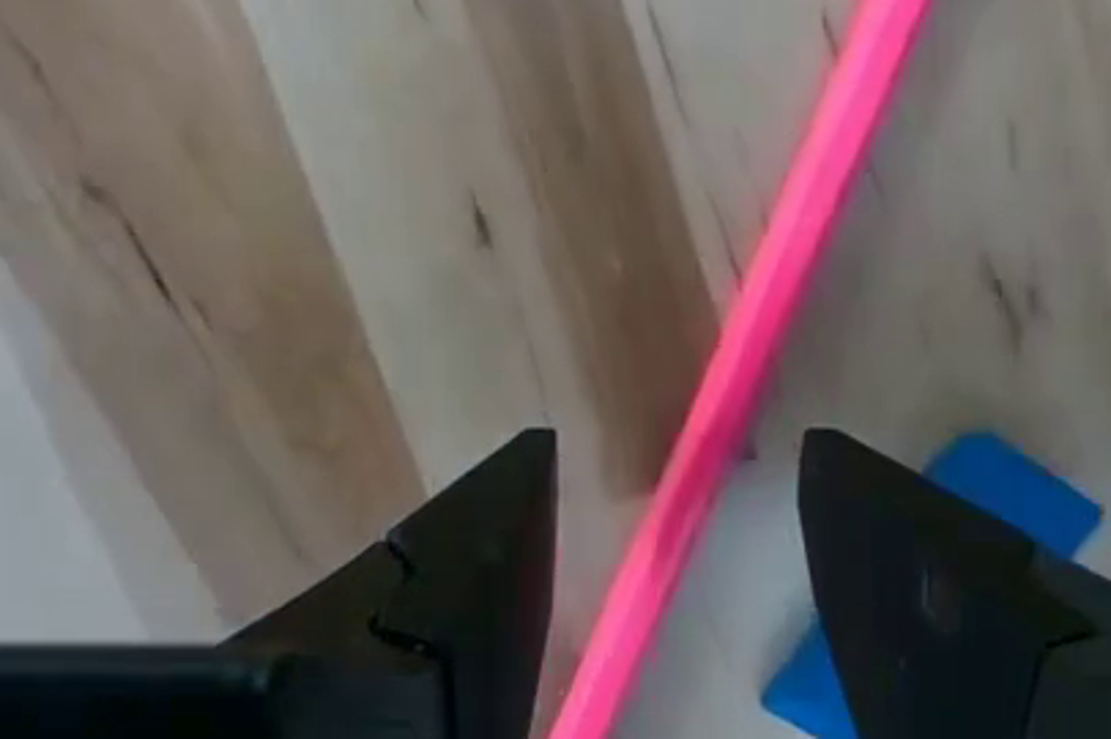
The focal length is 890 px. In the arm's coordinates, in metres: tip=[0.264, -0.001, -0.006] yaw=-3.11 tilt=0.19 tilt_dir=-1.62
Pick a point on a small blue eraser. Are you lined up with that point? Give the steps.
Small blue eraser: at (1016, 485)
Going straight down, the gripper lands at: (689, 456)
Gap right in the image ≈ 0.043 m
Gap up in the image ≈ -0.003 m
Image right, in the arm's axes = (cos(yaw), sin(yaw)) = (cos(-3.11), sin(-3.11)) = (-1.000, -0.032)
Image up, in the arm's axes = (-sin(yaw), cos(yaw)) = (0.032, -1.000)
Move = gap right × image right + gap up × image up = 0.043 × (-1.000, -0.032) + (-0.003) × (0.032, -1.000) = (-0.043, 0.002) m
New position = tip + move = (0.264, -0.001) + (-0.043, 0.002) = (0.221, 0.001) m
Distance to move = √((-0.043)² + 0.002²) = 0.043 m
Lined up (within 0.02 m)? 0.043 ≥ 0.02, so no
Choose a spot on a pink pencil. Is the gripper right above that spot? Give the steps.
Pink pencil: at (786, 272)
Going straight down, the gripper lands at: (689, 456)
Gap right in the image ≈ 0.012 m
Gap up in the image ≈ 0.025 m
Image right, in the arm's axes = (cos(yaw), sin(yaw)) = (cos(-3.11), sin(-3.11)) = (-1.000, -0.032)
Image up, in the arm's axes = (-sin(yaw), cos(yaw)) = (0.032, -1.000)
Move = gap right × image right + gap up × image up = 0.012 × (-1.000, -0.032) + 0.025 × (0.032, -1.000) = (-0.011, -0.025) m
New position = tip + move = (0.264, -0.001) + (-0.011, -0.025) = (0.253, -0.026) m
Distance to move = √((-0.011)² + (-0.025)²) = 0.027 m
Lined up (within 0.02 m)? 0.027 ≥ 0.02, so no
